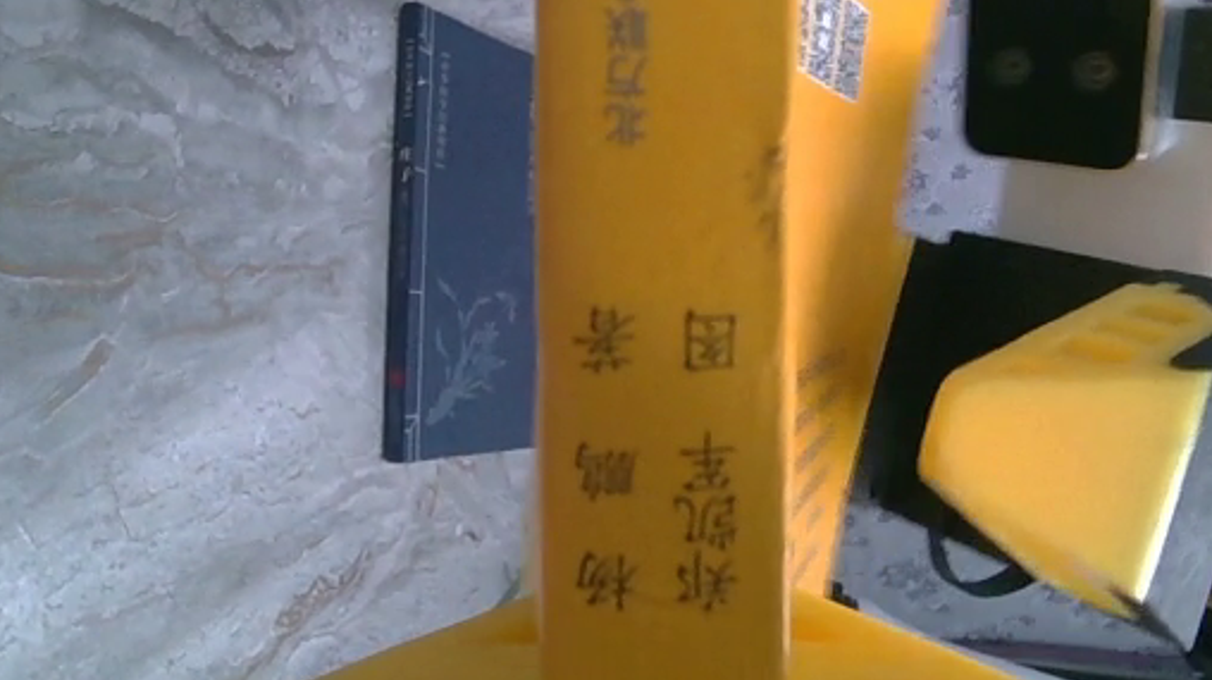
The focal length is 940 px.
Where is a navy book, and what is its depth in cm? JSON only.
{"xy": [461, 139], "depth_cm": 40.5}
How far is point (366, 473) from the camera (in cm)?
36.5
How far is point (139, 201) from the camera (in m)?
0.266
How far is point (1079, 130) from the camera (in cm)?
17.0
